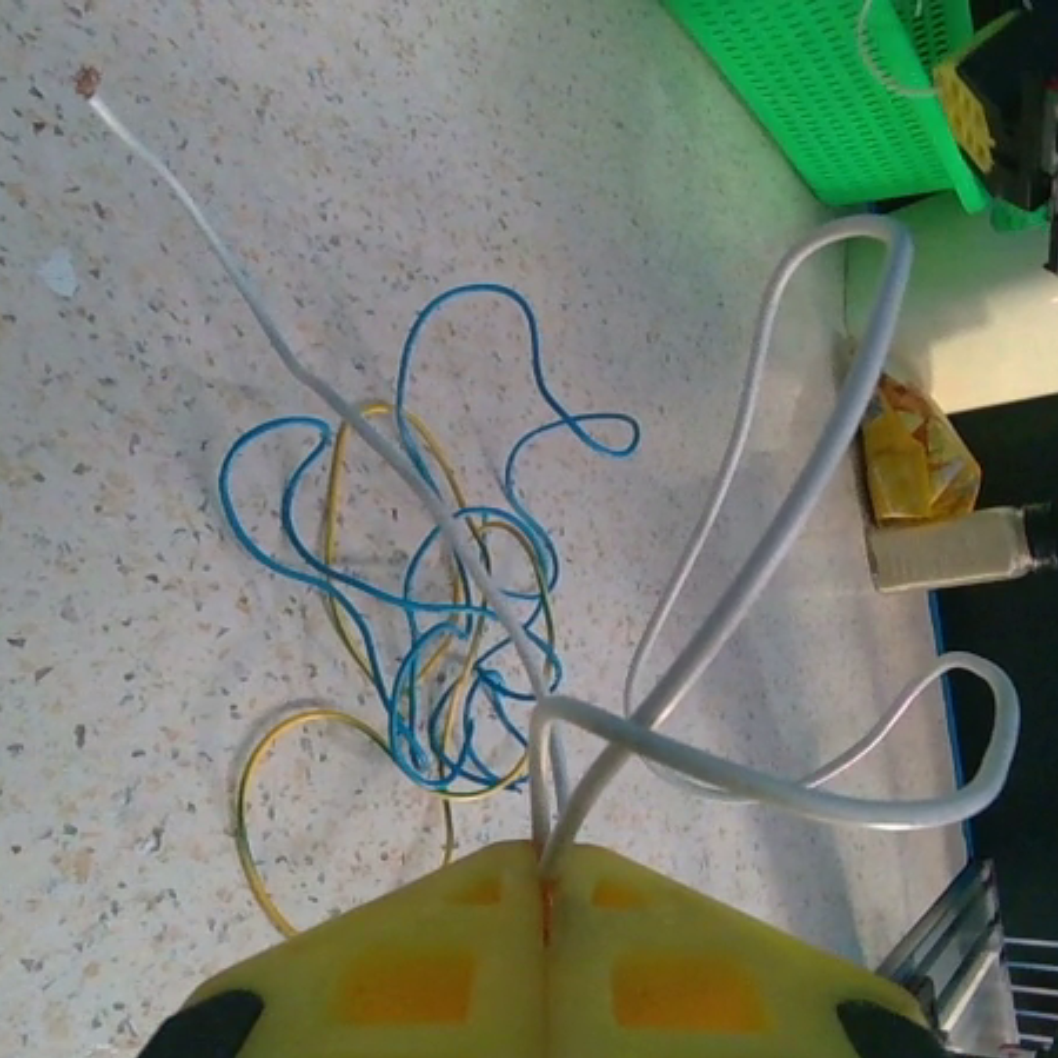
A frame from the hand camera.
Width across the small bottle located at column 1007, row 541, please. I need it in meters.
0.040 m
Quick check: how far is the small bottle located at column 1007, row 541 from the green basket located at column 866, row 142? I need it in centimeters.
24.8 cm
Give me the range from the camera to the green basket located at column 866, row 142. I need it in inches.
20.8 in
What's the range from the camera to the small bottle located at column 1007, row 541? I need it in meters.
0.538 m
